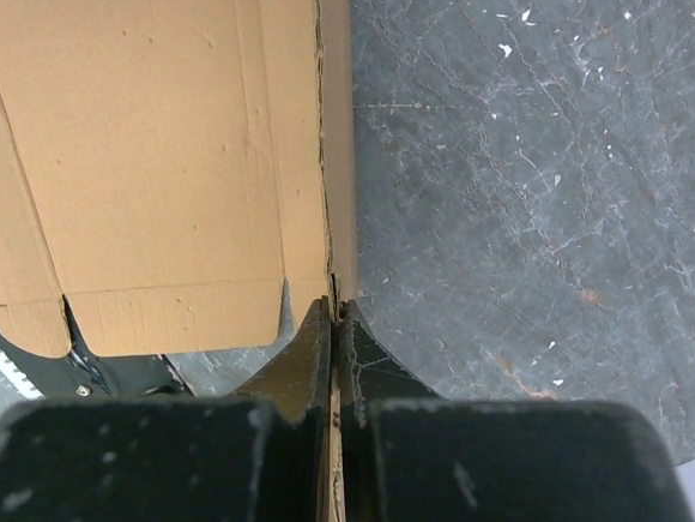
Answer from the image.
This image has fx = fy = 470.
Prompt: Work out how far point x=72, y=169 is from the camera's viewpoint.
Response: The depth is 33.4cm.

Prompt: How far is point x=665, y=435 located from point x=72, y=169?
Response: About 62.8cm, straight-line.

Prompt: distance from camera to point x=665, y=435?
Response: I'd estimate 50.9cm.

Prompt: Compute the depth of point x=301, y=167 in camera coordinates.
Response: Close to 35.1cm.

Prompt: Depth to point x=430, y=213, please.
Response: It's 37.9cm away.

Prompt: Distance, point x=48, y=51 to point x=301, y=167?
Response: ~18.3cm

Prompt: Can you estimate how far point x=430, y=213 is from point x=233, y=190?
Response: Looks like 15.7cm.

